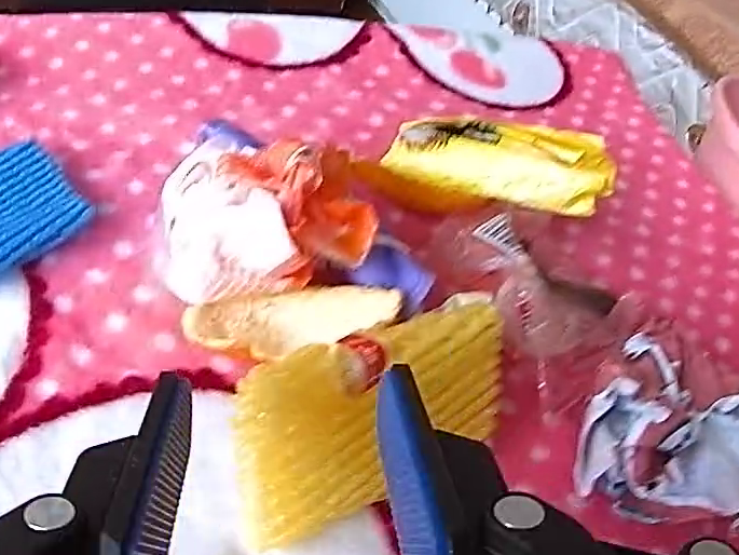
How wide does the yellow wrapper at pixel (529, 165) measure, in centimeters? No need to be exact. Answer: I'd estimate 3 centimeters.
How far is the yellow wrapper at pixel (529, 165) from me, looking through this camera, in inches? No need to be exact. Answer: About 10 inches.
